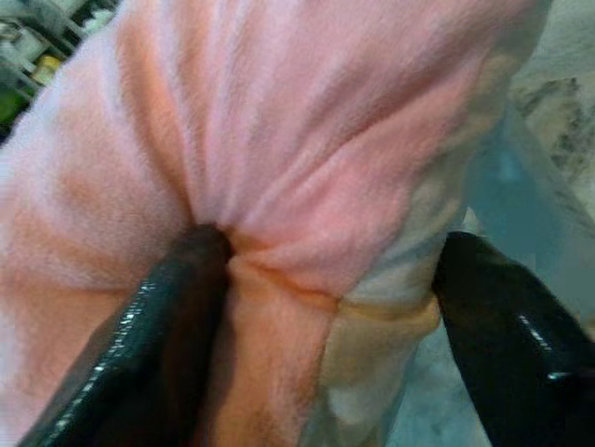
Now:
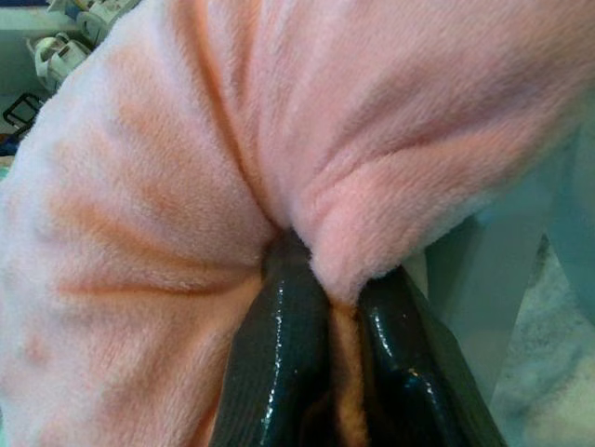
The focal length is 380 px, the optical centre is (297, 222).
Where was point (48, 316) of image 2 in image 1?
out of view
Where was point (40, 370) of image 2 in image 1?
out of view
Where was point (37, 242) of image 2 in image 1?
out of view
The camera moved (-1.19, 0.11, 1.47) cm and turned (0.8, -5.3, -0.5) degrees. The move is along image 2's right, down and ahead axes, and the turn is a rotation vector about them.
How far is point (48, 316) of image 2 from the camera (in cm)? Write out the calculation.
Match in image 1: out of view, so can't triangulate
Depth ≈ 8.5 cm
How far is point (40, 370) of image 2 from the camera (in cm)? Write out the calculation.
Match in image 1: out of view, so can't triangulate
Depth ≈ 8.8 cm
